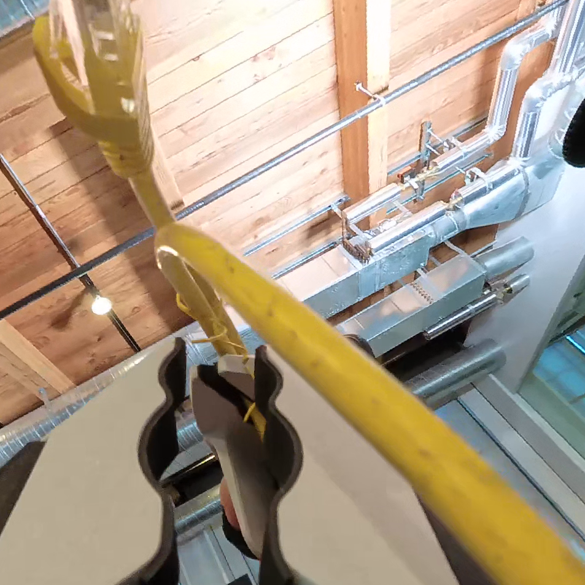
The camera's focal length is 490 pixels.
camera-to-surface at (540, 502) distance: 16.2 ft.
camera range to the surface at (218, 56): 8.9 ft.
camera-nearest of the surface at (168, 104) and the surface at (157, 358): The surface at (157, 358).
